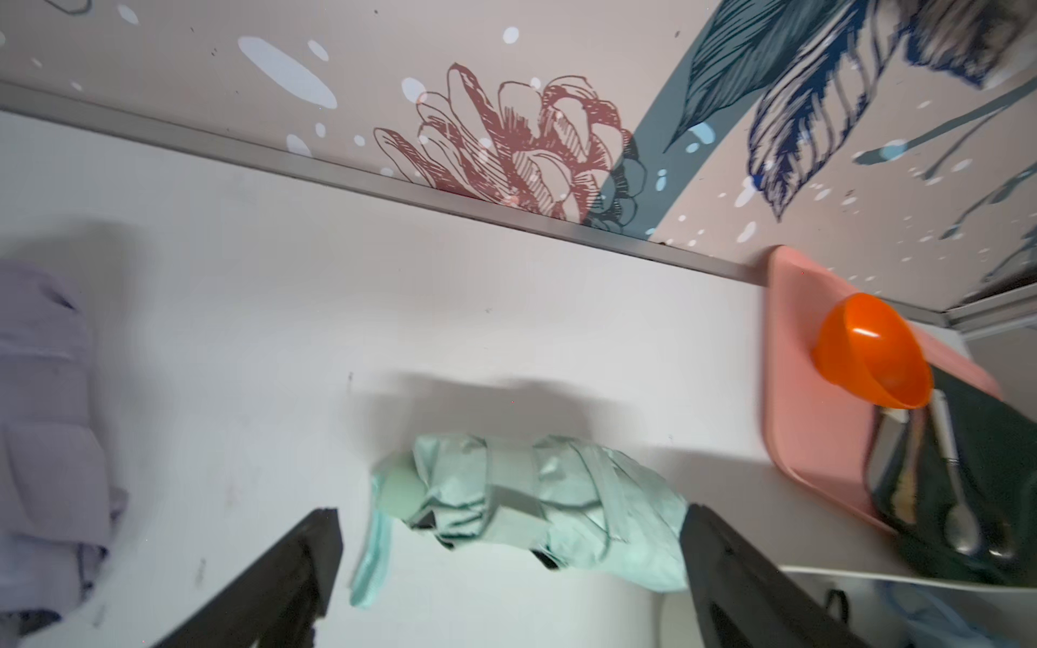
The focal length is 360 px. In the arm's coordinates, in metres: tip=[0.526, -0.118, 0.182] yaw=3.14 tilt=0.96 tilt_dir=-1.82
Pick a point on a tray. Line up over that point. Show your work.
Tray: at (819, 428)
Where the gripper would land: (442, 512)
Gap right in the picture ≈ 0.389 m
Gap up in the picture ≈ 0.067 m
Picture right, in the arm's axes = (cos(yaw), sin(yaw)) = (cos(3.14), sin(3.14)) = (-1.000, 0.002)
Picture up, in the arm's axes = (-sin(yaw), cos(yaw)) = (-0.002, -1.000)
Move = gap right × picture right + gap up × picture up = 0.389 × (-1.000, 0.002) + 0.067 × (-0.002, -1.000) = (-0.389, -0.066) m
Target = tip + move = (0.526, -0.118) + (-0.389, -0.066) = (0.137, -0.184) m
Distance to move = √((-0.389)² + (-0.066)²) = 0.395 m
Lined up already (within 0.02 m)? 0.395 ≥ 0.02, so no
